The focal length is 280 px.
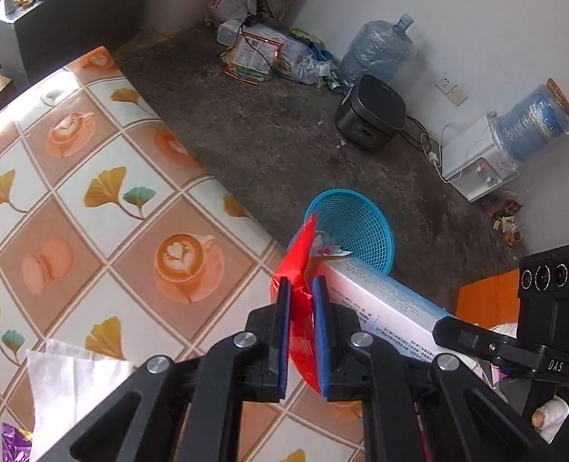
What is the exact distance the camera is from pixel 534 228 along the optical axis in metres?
1.287

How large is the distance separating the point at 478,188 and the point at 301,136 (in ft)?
3.230

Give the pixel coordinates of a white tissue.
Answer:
(67, 386)

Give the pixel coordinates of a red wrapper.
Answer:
[300, 259]

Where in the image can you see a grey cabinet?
(67, 20)

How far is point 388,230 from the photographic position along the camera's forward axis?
67.9 centimetres

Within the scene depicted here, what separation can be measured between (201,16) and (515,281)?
1.707 m

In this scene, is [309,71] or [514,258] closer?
[309,71]

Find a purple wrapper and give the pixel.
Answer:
[15, 459]

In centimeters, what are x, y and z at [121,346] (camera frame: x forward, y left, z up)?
(18.5, 13.3, -9.5)

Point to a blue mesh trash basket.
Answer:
[359, 228]

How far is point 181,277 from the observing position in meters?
0.223

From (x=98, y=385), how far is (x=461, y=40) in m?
1.539

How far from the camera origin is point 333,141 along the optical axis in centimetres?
102.2

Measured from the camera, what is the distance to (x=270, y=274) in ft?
0.836

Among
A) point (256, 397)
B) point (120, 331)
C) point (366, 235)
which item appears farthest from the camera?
point (366, 235)

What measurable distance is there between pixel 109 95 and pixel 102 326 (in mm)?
247

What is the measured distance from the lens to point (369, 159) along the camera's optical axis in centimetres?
106.3

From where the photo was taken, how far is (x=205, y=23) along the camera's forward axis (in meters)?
1.006

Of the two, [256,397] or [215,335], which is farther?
[215,335]

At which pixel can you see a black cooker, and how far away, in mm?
[372, 115], 880 mm

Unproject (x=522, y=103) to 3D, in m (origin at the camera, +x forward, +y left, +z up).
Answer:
(0.815, -1.079, 0.572)

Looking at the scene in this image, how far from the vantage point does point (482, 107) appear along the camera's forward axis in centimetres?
105.1
